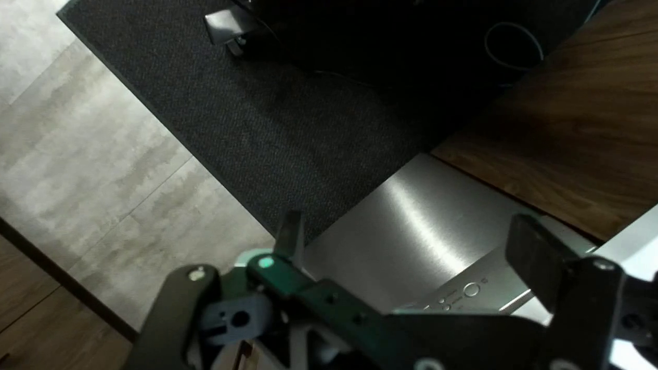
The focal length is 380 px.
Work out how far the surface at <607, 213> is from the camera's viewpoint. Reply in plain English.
The surface at <607, 213> has a depth from the camera of 47.5 centimeters.
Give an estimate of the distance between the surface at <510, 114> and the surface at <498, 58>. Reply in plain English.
The vector from the surface at <510, 114> to the surface at <498, 58> has a length of 32.3 centimeters.
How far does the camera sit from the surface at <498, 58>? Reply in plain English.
Seen from the camera, the surface at <498, 58> lies at a depth of 117.4 centimeters.
